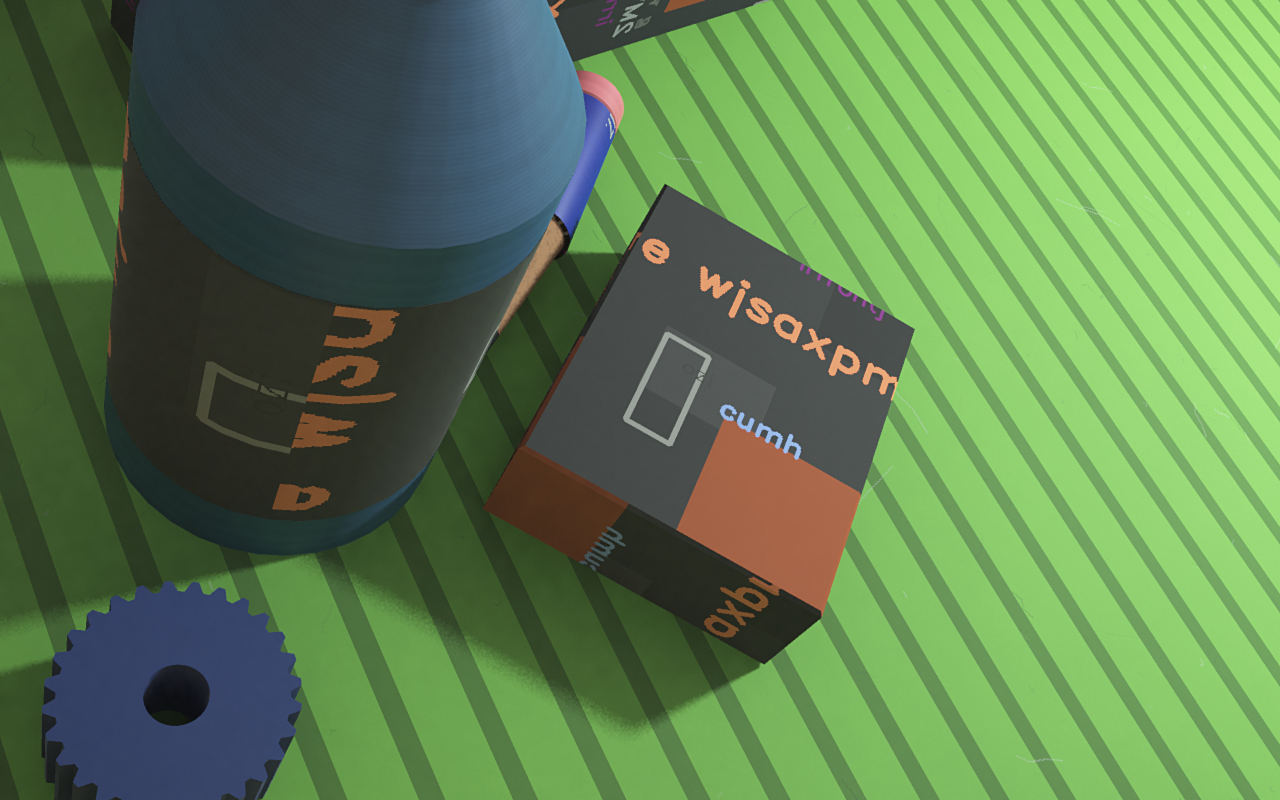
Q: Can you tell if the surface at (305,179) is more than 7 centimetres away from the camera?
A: yes
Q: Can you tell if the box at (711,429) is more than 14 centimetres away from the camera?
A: yes
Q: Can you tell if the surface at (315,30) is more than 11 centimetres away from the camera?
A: yes
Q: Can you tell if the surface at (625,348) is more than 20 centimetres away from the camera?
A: yes
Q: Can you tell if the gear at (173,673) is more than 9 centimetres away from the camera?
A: yes
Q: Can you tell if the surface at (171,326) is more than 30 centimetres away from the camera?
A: no
